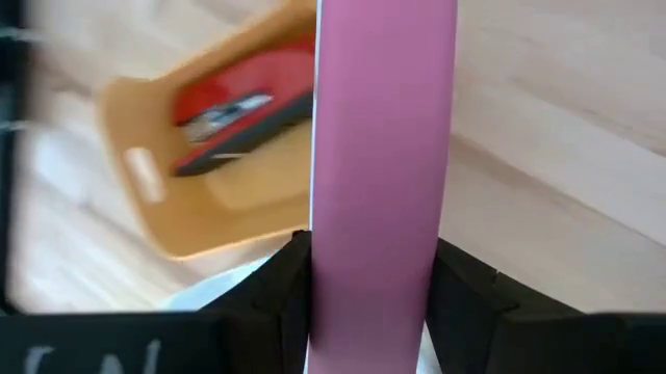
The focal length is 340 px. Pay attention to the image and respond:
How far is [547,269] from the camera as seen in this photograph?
0.792ft

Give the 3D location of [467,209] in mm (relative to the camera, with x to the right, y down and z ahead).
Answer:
(98, 14, 250)

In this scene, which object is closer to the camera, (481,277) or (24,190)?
(481,277)

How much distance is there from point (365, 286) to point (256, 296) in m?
0.032

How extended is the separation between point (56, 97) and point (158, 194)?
0.226 m

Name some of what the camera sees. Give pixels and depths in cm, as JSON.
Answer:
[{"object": "red stapler", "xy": [237, 105], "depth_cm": 25.3}]

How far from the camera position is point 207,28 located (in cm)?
29.0

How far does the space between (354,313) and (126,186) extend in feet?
0.800

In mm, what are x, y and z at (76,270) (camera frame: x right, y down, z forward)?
(-350, 109, 449)

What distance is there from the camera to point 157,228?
0.887 ft

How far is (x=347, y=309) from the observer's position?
8.8 cm

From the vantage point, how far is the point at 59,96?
377mm

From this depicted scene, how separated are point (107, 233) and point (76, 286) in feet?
0.407

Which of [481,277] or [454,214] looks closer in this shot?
[481,277]

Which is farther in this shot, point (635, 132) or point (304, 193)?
point (304, 193)

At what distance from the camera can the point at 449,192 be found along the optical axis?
0.253 m

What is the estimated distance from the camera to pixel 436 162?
82 mm

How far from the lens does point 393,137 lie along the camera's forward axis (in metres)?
0.081
